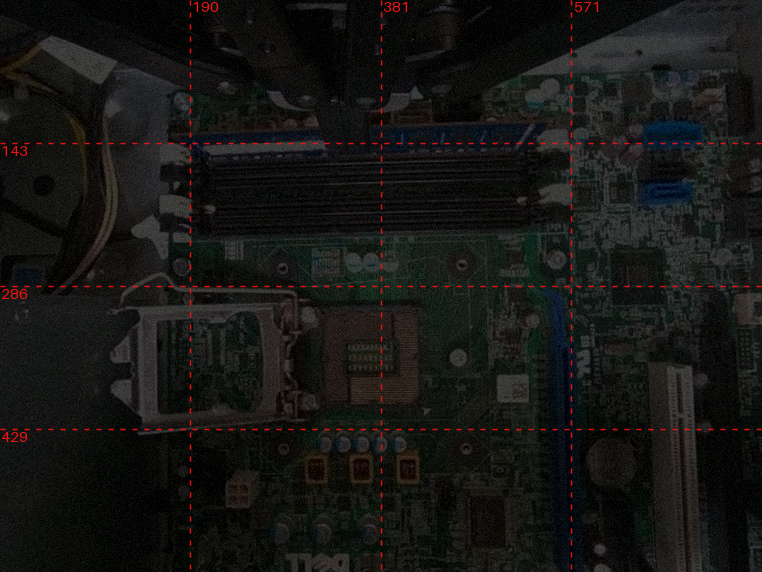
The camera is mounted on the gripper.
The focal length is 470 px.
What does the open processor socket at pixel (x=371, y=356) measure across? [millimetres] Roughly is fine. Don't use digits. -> forty millimetres
